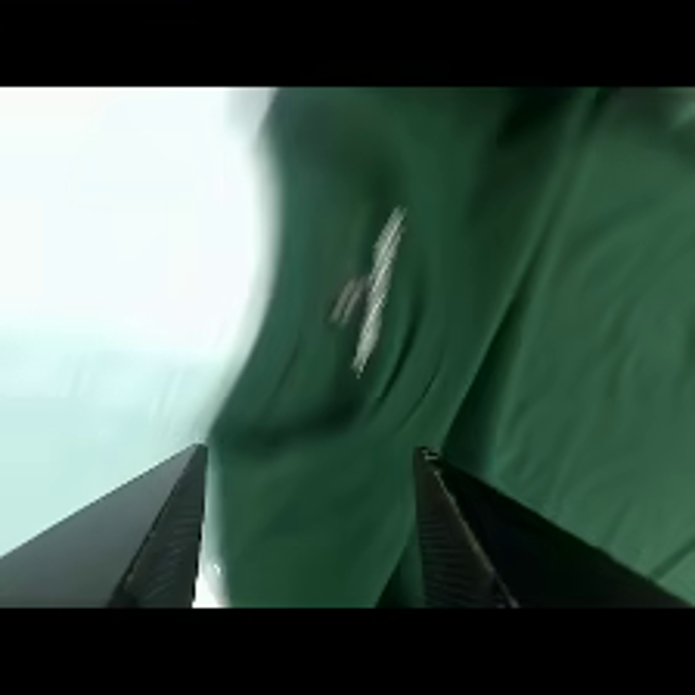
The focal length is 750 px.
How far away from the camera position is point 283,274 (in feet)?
0.95

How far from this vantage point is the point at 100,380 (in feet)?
0.87

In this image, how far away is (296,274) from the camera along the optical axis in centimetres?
29.2

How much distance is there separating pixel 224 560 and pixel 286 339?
4.06 inches

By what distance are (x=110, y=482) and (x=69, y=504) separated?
0.053 feet

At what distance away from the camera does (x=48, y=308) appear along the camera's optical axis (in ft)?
0.82

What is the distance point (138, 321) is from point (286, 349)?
65 millimetres

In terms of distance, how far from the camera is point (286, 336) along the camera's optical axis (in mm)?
302

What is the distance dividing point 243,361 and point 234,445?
0.118 feet

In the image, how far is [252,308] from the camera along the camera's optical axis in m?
0.29

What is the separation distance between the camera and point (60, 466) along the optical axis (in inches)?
10.50

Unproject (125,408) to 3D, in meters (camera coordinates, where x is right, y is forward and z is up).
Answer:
(-0.073, 0.274, -0.018)

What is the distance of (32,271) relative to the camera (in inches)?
9.58

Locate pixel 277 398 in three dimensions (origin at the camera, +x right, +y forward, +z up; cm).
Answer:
(-1.9, 31.0, -1.6)

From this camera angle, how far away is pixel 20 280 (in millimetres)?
242

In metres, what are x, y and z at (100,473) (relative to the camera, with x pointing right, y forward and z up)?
(-0.083, 0.277, -0.042)

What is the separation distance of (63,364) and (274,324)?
3.25 inches

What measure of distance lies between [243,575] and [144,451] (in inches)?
3.37
